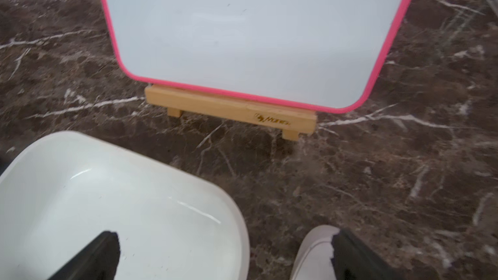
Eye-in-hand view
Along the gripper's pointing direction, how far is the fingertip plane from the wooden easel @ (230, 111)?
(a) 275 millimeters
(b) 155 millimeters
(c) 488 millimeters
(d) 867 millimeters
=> b
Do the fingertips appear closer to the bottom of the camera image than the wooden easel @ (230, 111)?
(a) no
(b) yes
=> b
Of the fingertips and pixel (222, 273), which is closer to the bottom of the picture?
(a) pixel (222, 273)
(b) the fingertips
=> a
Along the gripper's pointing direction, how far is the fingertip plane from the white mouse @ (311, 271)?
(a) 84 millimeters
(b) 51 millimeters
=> b
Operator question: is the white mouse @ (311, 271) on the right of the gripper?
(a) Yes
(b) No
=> a
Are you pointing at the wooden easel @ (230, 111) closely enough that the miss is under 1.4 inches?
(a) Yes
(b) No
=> a
